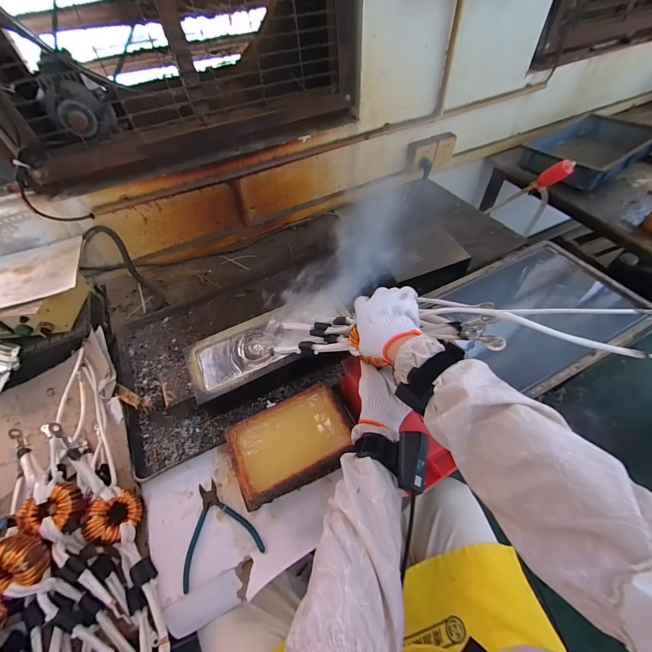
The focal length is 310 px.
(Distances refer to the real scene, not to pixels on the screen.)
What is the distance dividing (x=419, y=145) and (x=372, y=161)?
19.7cm

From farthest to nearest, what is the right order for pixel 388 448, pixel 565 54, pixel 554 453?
pixel 565 54 > pixel 388 448 > pixel 554 453

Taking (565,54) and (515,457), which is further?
(565,54)

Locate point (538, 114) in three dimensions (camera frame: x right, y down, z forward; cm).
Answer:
(89.0, -88.8, 128.3)

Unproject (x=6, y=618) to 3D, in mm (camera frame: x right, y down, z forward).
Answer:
(-460, 422, 441)

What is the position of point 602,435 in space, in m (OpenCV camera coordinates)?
(1.191, 0.471, 1.317)

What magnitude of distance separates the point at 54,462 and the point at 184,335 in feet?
1.090

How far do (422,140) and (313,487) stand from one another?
113.9 cm

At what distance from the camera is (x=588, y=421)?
4.572ft

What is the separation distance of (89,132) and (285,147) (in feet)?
1.520

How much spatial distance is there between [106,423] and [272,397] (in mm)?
348

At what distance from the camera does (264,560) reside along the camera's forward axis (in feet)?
1.542

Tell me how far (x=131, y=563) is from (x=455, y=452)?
1.734 ft

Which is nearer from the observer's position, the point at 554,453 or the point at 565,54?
the point at 554,453

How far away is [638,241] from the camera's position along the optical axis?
0.937 meters

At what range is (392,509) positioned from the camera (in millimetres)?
341

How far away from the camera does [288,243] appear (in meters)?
0.966

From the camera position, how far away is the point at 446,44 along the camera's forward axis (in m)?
0.859

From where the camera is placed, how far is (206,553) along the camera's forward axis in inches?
19.27

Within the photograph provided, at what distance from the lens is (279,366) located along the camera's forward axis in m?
0.587

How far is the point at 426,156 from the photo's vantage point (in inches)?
42.41

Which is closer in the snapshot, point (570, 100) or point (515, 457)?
point (515, 457)

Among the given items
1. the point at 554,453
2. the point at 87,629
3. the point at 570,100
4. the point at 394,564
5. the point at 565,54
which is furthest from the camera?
the point at 570,100
